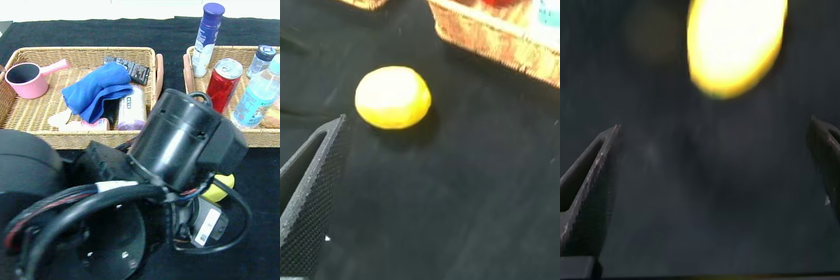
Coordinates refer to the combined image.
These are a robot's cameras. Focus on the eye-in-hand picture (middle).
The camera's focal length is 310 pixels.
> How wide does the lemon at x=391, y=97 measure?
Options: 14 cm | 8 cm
8 cm
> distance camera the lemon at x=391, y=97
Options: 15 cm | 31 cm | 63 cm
31 cm
